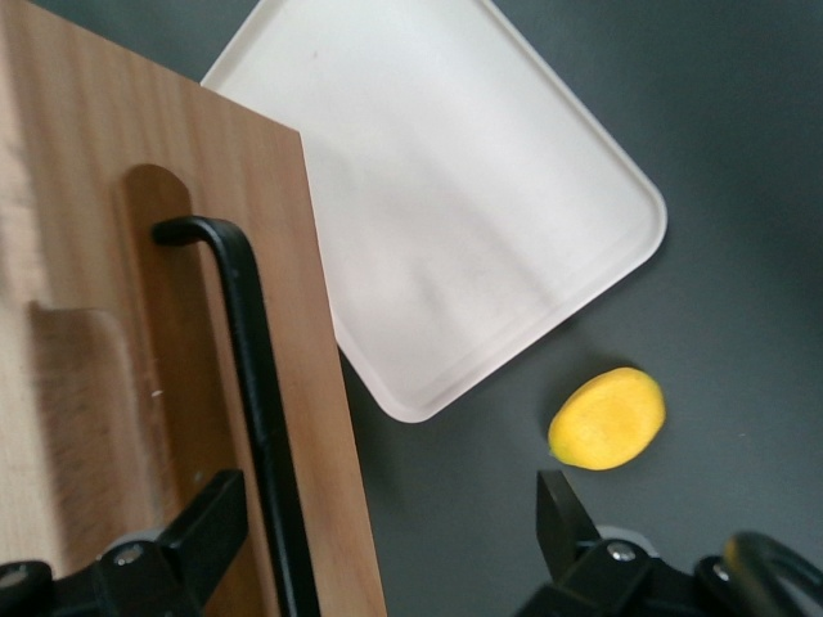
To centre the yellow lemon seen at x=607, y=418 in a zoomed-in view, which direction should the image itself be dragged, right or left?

left

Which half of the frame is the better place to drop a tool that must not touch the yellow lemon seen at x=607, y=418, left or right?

left

